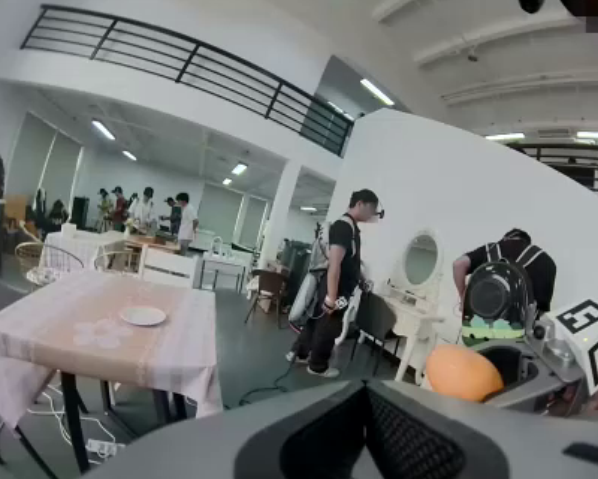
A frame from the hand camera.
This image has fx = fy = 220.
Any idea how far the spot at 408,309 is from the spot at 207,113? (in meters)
About 3.767 meters.
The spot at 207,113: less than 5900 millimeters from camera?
Yes
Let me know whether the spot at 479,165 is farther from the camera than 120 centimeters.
Yes
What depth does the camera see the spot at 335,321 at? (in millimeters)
It's about 1712 millimeters away.
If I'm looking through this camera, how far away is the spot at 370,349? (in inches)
Depth: 103.2 inches.
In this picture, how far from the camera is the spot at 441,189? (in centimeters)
The depth is 212.6 centimeters.
